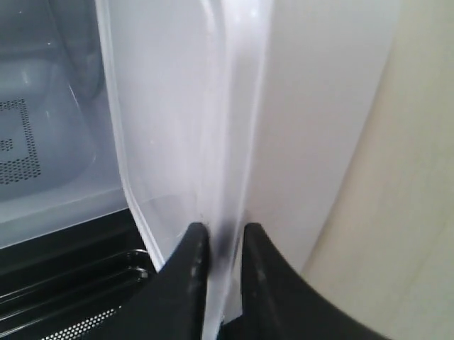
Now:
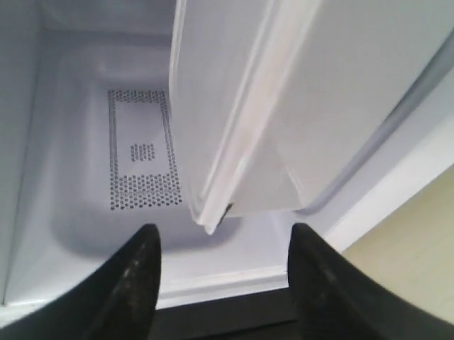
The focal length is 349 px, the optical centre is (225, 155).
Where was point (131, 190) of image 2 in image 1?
out of view
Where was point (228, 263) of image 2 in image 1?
[75, 197]
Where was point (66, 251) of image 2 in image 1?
out of view
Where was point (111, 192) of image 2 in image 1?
out of view
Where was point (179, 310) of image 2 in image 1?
[27, 245]
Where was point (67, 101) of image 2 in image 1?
out of view
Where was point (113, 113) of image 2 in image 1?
out of view
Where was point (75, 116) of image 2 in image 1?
out of view
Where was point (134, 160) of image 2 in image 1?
out of view
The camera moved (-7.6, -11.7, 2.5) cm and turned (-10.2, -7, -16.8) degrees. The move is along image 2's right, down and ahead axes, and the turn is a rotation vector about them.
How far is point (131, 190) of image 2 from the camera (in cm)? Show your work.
In image 1: out of view, so can't triangulate
Depth ≈ 28.9 cm
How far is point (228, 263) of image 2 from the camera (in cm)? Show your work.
In image 1: (75, 197)
Lens distortion: small
With the camera's turn undone = (75, 197) rotated by (10.2, 7, 16.8) degrees = (126, 98)
Parallax in y = 98 - 263 = -165 px
Pixels from centre = 98 - 155 = -57 px
Depth = (focal length * move down - pixels from centre * move ahead) / parallax = (349 * (-11.7) - (-57) * 2.5) / (-165) = (-4083.3 - (-142.5)) / (-165) = -3940.8 / (-165) = 23.9 cm
